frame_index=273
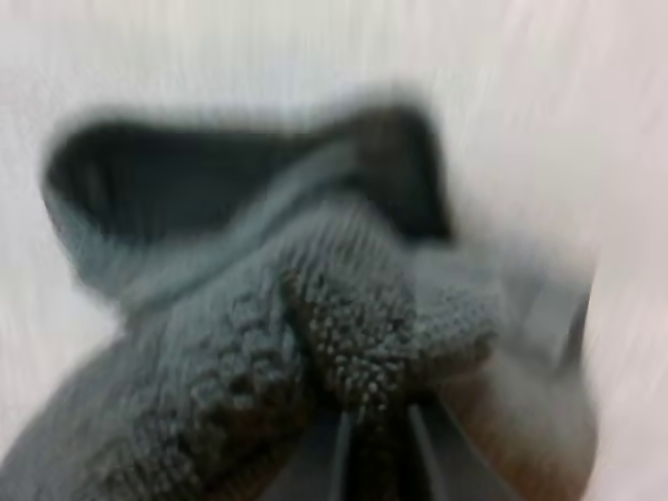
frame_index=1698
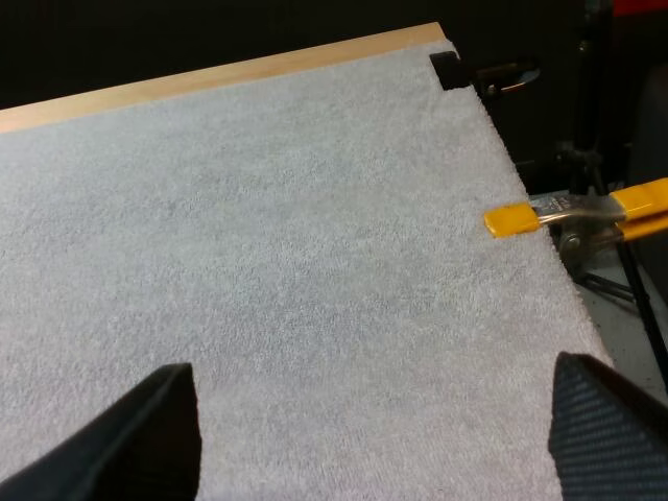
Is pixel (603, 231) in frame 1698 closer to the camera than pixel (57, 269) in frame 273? no
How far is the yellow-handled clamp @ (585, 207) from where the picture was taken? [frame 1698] 47.3 centimeters
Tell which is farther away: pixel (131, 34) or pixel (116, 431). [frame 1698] pixel (131, 34)
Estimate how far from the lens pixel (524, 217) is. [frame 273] 27.7 centimeters
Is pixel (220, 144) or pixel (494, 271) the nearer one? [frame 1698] pixel (494, 271)
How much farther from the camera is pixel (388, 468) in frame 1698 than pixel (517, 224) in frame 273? 7.7 centimeters
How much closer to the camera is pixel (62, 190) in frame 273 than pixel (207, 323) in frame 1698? 19.2 centimeters
